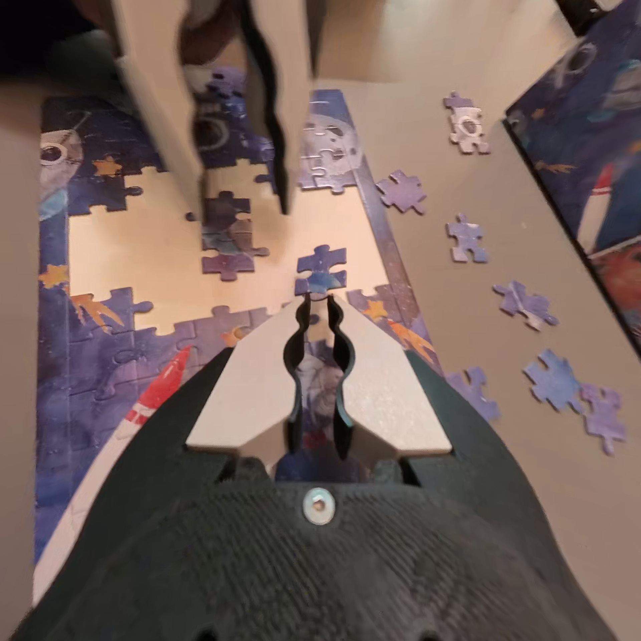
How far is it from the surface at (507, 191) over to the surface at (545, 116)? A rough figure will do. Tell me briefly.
Approximately 7 cm.
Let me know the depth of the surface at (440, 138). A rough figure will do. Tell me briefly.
Looks like 23 cm.
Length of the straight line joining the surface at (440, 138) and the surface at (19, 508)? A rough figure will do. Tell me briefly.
Just about 35 cm.
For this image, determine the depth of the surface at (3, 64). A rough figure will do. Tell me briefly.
18 cm.
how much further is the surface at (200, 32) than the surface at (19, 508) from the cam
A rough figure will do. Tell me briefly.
3 cm more distance.
